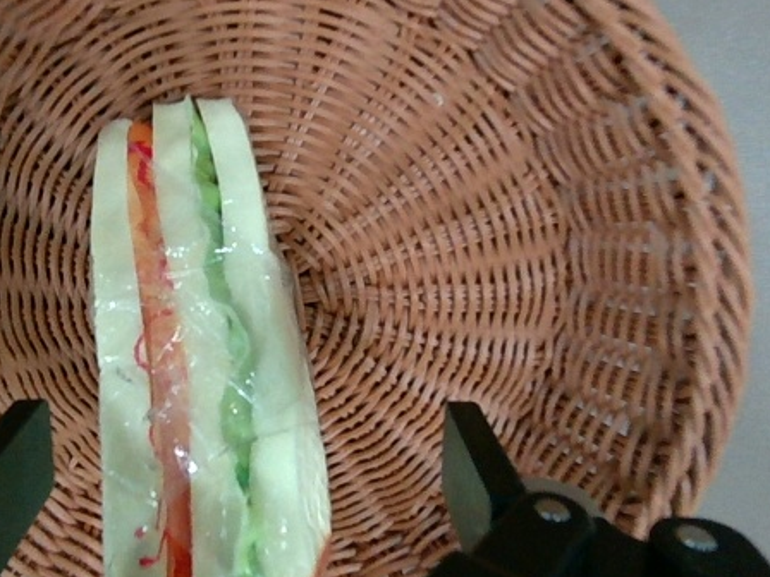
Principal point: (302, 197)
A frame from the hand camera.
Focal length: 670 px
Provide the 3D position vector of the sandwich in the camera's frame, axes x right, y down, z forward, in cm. [-2.5, 4.1, 16.7]
